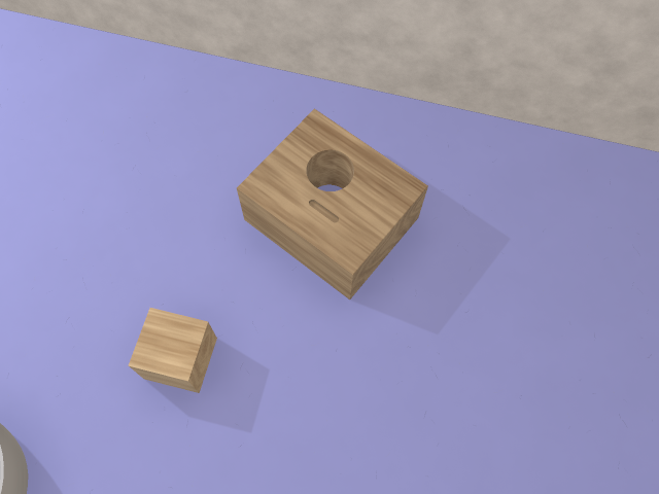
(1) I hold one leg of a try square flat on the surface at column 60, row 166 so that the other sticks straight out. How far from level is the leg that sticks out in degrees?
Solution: 90
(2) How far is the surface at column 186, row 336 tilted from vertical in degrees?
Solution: 90
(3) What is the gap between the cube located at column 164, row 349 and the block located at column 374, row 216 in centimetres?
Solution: 10
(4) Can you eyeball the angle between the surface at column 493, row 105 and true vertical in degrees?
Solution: 0
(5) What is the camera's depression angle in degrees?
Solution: 67
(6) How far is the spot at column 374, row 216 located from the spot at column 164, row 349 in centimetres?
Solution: 21
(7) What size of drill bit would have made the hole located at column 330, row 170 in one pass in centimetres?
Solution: 4
